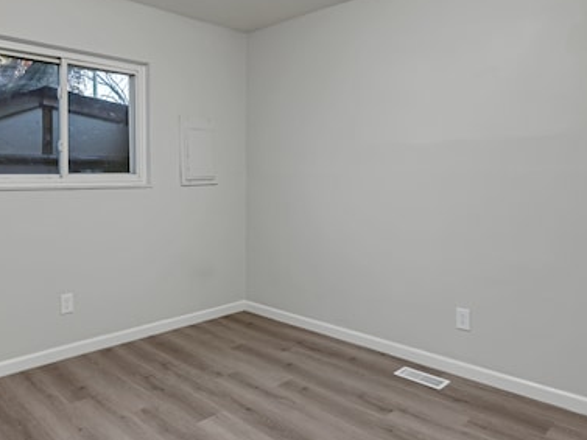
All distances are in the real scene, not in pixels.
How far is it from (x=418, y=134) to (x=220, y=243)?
1894 mm

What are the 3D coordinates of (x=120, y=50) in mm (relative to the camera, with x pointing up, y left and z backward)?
(1218, 1242, -3264)

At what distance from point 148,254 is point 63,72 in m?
1.43

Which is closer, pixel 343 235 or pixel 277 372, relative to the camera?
pixel 277 372

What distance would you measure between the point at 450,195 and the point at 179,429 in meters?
2.04

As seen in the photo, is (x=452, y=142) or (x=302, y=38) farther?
(x=302, y=38)

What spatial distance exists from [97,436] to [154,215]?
5.60ft

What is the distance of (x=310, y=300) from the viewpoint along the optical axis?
3871 millimetres

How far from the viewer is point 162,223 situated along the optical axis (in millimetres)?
3653

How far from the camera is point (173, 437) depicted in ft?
7.49

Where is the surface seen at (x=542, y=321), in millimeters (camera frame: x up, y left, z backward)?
(-537, -1339, -2768)

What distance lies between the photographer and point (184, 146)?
3756 mm

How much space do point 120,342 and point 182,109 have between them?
1.83 m

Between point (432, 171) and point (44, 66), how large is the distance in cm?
263

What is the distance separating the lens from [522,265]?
2815 mm

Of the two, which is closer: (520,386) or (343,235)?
(520,386)

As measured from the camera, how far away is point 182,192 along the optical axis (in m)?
3.79

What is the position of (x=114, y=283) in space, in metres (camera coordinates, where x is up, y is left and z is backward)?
(-0.45, 1.29, -3.37)

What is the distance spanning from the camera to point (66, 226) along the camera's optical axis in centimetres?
308

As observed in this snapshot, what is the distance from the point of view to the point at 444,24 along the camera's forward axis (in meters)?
2.97

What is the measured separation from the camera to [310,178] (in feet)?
12.4
